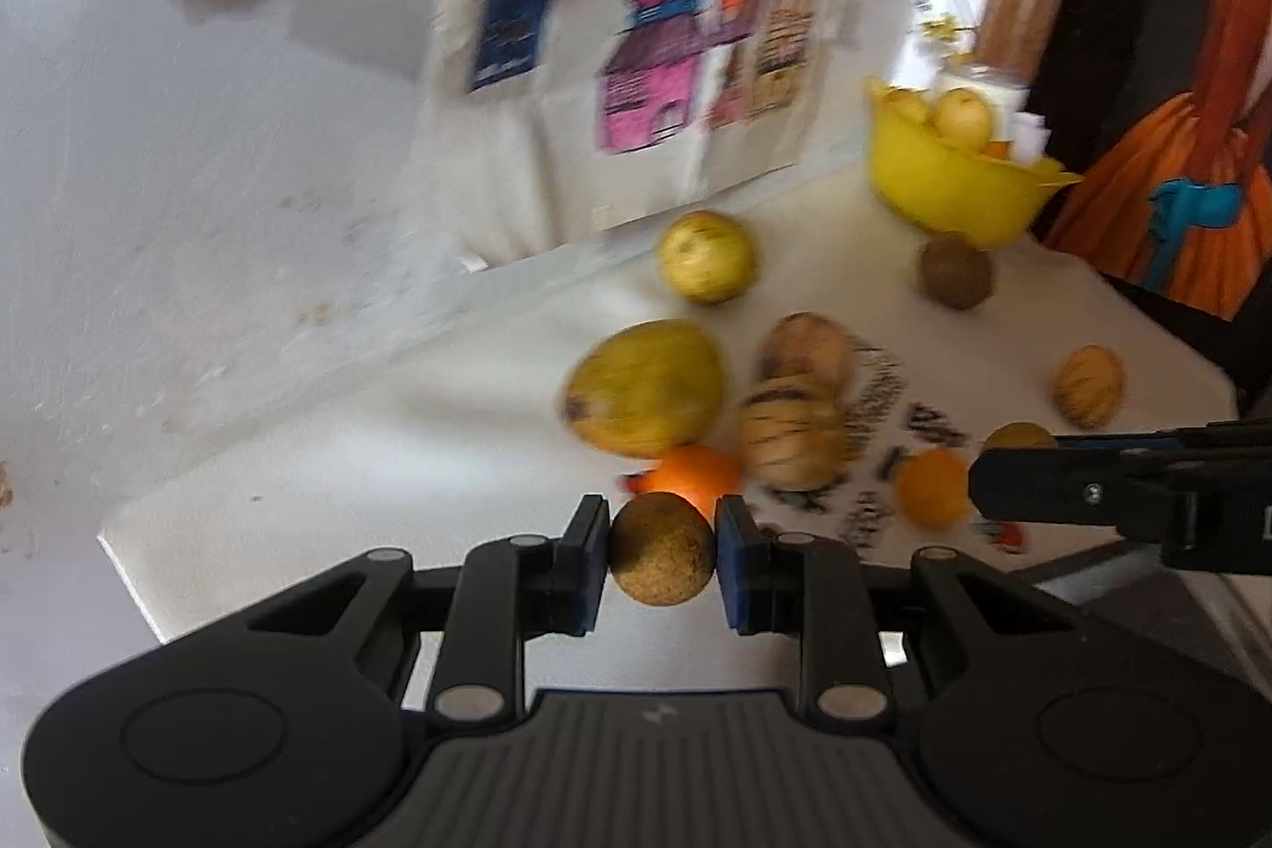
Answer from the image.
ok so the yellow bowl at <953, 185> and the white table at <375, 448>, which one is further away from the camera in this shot The yellow bowl
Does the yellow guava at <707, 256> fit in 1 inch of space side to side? No
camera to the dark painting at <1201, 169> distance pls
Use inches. 30.2 inches
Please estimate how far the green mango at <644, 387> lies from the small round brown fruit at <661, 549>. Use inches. 4.1 inches
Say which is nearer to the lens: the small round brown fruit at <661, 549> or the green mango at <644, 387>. The small round brown fruit
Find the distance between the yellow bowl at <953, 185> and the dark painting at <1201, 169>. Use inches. 28.4 inches
